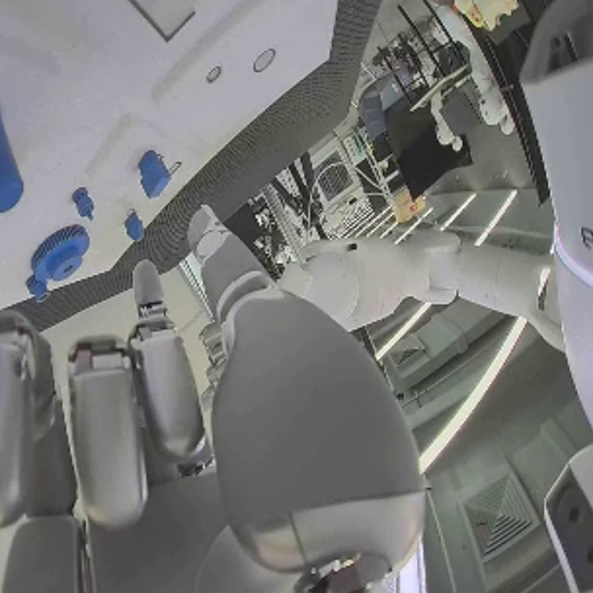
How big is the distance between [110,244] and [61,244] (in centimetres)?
11.2

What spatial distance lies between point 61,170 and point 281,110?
0.279 meters

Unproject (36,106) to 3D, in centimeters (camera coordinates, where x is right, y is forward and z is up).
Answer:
(-11.6, 7.0, 7.9)

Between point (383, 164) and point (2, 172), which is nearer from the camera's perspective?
point (2, 172)

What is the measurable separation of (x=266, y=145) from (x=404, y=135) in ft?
10.228

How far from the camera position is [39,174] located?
10.3 centimetres

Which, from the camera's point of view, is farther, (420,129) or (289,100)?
(420,129)

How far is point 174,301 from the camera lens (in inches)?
48.39

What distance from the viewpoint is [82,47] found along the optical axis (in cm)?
7.1

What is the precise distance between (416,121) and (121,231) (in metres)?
3.418

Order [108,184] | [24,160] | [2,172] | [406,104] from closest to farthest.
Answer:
[2,172], [24,160], [108,184], [406,104]

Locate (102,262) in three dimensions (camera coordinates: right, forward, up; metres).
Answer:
(-0.264, 0.293, 0.043)

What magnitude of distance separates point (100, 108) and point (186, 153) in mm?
124

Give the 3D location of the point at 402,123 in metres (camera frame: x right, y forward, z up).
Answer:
(1.318, 2.820, 1.590)

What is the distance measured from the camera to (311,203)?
0.799 m

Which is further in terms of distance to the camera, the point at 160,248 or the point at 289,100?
the point at 160,248

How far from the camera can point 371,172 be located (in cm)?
430.4

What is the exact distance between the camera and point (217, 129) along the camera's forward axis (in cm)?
24.0

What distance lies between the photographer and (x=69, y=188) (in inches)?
5.39

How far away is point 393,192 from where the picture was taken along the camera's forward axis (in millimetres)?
4289

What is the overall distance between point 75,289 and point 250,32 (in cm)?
35.1

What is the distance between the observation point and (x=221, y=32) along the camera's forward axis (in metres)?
0.133

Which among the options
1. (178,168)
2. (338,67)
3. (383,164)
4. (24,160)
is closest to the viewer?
(24,160)
